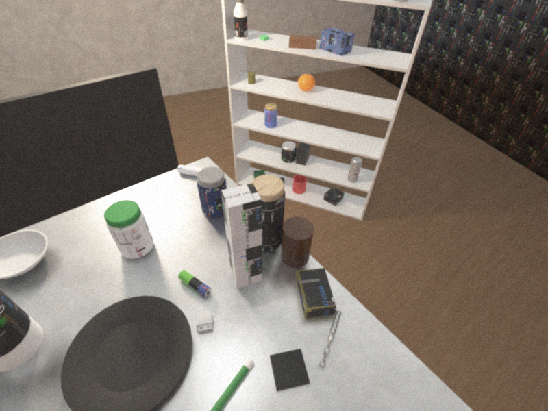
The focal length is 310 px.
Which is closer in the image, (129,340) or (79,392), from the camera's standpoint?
(79,392)

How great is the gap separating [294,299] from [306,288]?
0.100 feet

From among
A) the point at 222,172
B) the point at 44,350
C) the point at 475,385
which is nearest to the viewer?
the point at 44,350

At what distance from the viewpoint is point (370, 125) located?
8.203 feet

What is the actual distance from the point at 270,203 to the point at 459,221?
1.622 meters

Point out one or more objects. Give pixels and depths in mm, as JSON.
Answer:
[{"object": "cylinder", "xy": [296, 242], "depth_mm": 547}, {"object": "battery", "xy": [188, 170], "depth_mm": 779}, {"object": "plate", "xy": [127, 356], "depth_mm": 475}]

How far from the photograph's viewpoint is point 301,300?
550 mm

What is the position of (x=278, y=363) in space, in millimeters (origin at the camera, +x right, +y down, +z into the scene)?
(7, 237, 473)

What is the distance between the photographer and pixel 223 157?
214.4 centimetres

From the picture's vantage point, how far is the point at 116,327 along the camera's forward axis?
50.6 cm

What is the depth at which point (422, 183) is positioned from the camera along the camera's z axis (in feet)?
6.553

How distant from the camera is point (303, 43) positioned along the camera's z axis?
4.272 ft

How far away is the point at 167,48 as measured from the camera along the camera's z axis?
2.542 m

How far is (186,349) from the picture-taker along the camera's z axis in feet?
1.560

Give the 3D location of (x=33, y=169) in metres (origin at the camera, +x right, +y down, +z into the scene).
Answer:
(-0.662, -0.099, 0.867)

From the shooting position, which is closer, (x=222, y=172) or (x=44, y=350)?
(x=44, y=350)

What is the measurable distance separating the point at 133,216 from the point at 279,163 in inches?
49.96

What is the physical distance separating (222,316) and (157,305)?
0.366 feet
